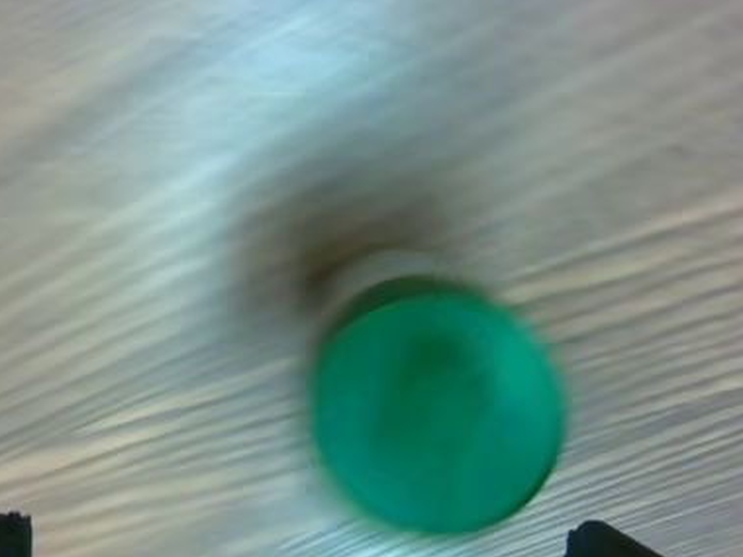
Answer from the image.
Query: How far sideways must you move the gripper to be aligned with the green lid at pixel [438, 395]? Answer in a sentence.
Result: The lateral move that lines the hand up with the green lid at pixel [438, 395] is 3.2 centimetres right.
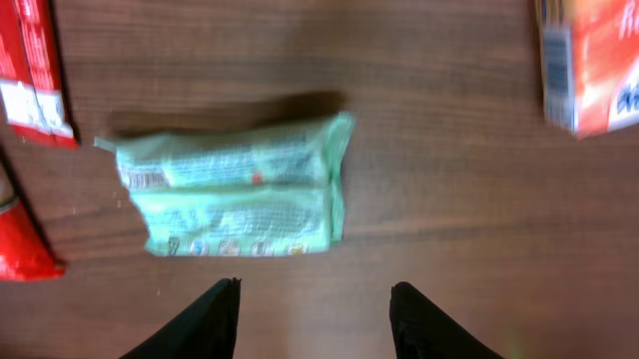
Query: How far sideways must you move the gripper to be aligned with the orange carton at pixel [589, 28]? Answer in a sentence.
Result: The lateral move that lines the hand up with the orange carton at pixel [589, 28] is 9.7 centimetres right.
